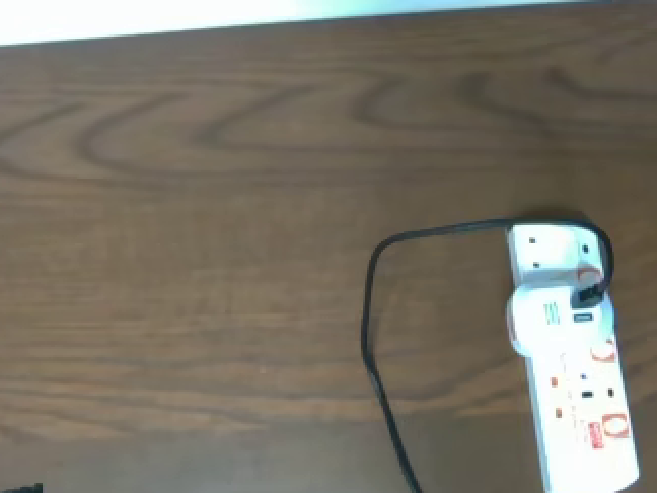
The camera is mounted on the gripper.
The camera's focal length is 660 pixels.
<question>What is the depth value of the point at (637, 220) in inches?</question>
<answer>Around 21 inches.</answer>
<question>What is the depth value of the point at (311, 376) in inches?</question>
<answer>Around 20 inches.</answer>
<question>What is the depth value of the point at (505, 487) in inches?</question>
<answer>Around 19 inches.</answer>
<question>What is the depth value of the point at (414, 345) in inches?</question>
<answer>Around 20 inches.</answer>
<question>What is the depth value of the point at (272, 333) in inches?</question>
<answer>Around 20 inches.</answer>
